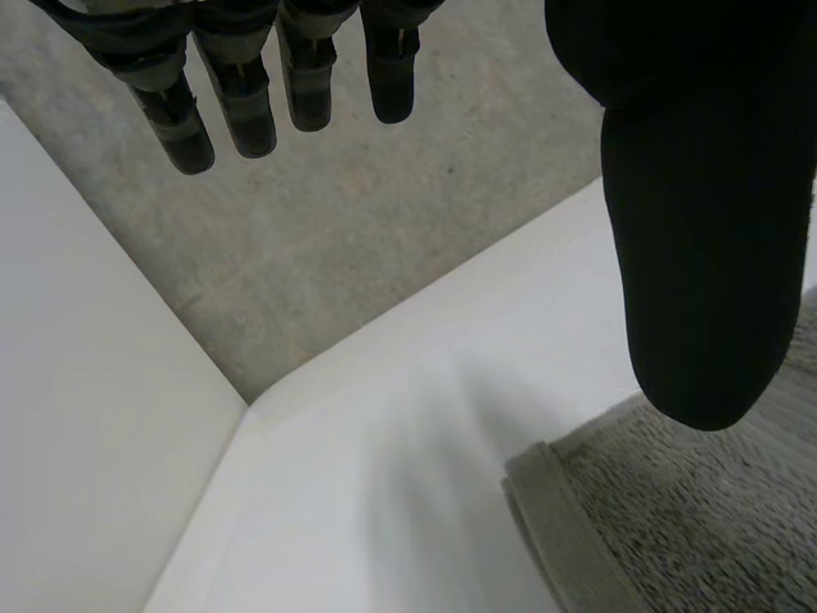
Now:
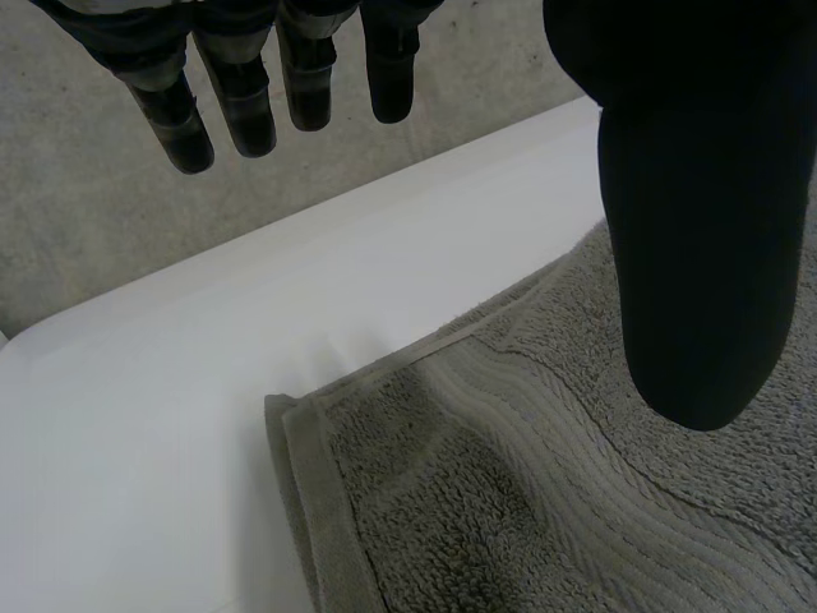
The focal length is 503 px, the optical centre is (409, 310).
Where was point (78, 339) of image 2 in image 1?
[309, 402]
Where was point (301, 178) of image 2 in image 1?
[508, 195]
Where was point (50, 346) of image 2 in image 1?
[284, 412]
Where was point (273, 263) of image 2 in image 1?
[504, 293]
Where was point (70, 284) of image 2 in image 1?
[294, 345]
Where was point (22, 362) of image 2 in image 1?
[262, 430]
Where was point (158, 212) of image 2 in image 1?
[366, 260]
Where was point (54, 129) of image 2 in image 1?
[267, 196]
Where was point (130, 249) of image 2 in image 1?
[344, 302]
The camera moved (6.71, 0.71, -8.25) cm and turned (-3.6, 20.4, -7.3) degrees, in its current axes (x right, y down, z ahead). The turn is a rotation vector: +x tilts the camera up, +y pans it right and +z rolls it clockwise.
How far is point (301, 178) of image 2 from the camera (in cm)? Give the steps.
Match in image 1: (508, 195)
Lens distortion: small
Corrected for the turn = (508, 195) rotated by (3.6, -20.4, 7.3) degrees = (344, 165)
Disparity in x = 344 - 301 = 43 px
Pixels from centre = 344 - 409 = -65 px
Depth = (focal length * move right - pixels from centre * move ahead) / disparity = (503 * 6.71 - (-65) * (-8.25)) / 43 = (3375.13 - 536.25) / 43 = 2838.88 / 43 = 66.0 cm
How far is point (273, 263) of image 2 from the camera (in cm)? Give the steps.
Match in image 1: (504, 293)
Lens distortion: small
Corrected for the turn = (504, 293) rotated by (3.6, -20.4, 7.3) degrees = (327, 262)
Disparity in x = 327 - 273 = 54 px
Pixels from centre = 327 - 409 = -82 px
Depth = (focal length * move right - pixels from centre * move ahead) / disparity = (503 * 6.71 - (-82) * (-8.25)) / 54 = (3375.13 - 676.5) / 54 = 2698.63 / 54 = 50.0 cm
